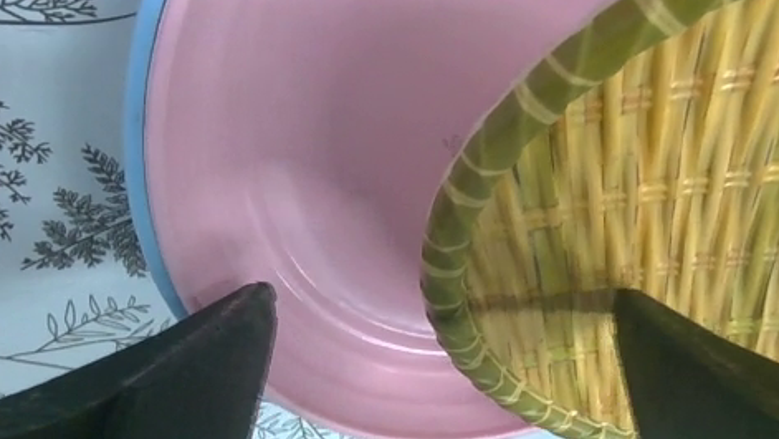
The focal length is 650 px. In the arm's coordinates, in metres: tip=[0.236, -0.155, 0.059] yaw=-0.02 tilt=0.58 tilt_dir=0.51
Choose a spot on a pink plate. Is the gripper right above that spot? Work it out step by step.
Pink plate: at (348, 116)
Spot straight below the gripper: (442, 301)
Offset right in the picture ≈ -0.006 m
Offset up in the picture ≈ 0.033 m
Picture right, in the arm's axes = (cos(yaw), sin(yaw)) = (cos(-0.02), sin(-0.02)) = (1.000, -0.020)
Picture up, in the arm's axes = (-sin(yaw), cos(yaw)) = (0.020, 1.000)
Move = offset right × picture right + offset up × picture up = -0.006 × (1.000, -0.020) + 0.033 × (0.020, 1.000) = (-0.005, 0.033) m
New position = tip + move = (0.236, -0.155) + (-0.005, 0.033) = (0.231, -0.122) m
Distance to move = √((-0.005)² + 0.033²) = 0.033 m
Lined up (within 0.02 m)? 0.033 ≥ 0.02, so no
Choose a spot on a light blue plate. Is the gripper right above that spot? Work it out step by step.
Light blue plate: at (138, 118)
Spot straight below the gripper: (442, 301)
Offset right in the picture ≈ -0.051 m
Offset up in the picture ≈ 0.050 m
Picture right, in the arm's axes = (cos(yaw), sin(yaw)) = (cos(-0.02), sin(-0.02)) = (1.000, -0.020)
Picture up, in the arm's axes = (-sin(yaw), cos(yaw)) = (0.020, 1.000)
Move = offset right × picture right + offset up × picture up = -0.051 × (1.000, -0.020) + 0.050 × (0.020, 1.000) = (-0.050, 0.051) m
New position = tip + move = (0.236, -0.155) + (-0.050, 0.051) = (0.186, -0.104) m
Distance to move = √((-0.050)² + 0.051²) = 0.071 m
Lined up (within 0.02 m)? 0.071 ≥ 0.02, so no
